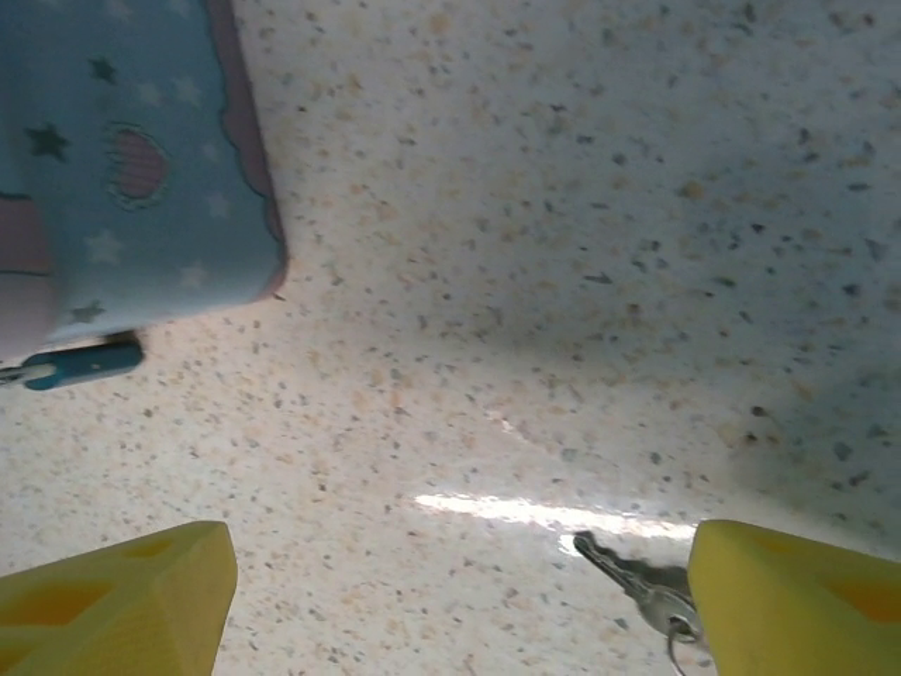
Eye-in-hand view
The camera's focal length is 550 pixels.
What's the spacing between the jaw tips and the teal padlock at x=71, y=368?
5.4 in
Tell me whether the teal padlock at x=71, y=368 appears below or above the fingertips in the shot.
above
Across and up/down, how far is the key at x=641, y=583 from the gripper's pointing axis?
right by 1.5 in, then down by 1.0 in
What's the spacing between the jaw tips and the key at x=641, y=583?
1.9 in
